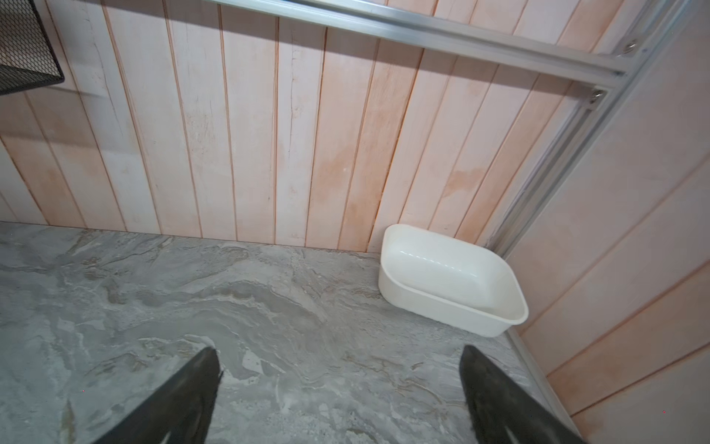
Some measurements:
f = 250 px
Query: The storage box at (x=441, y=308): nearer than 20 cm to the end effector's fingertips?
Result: nope
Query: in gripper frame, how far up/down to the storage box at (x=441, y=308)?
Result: down by 22.1 cm
